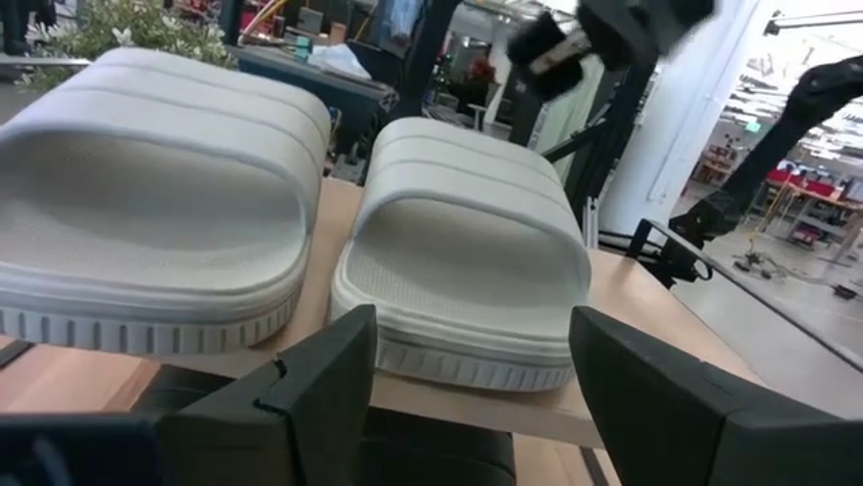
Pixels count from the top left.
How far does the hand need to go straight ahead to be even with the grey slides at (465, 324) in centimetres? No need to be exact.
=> 3 cm
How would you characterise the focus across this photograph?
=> The objects in the middle of the frame are fairly clear, while the dark object near the top and parts of the background are blurred.
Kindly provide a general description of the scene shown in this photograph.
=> A pair of pale slides rests side by side on a light wood-toned surface, with the dark fingers of a gripper in the foreground. Behind them is a busy indoor workspace with dark equipment, a pale column and cluttered tables. Foliage with pale flowers or leaves is visible at the upper left.
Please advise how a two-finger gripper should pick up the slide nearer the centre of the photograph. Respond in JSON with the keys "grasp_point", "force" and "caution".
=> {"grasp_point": "the edge of the upper strap, with one finger inside the opening and one outside", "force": "gentle but firm", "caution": "avoid knocking the neighbouring slide"}
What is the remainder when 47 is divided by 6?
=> The remainder is 5.
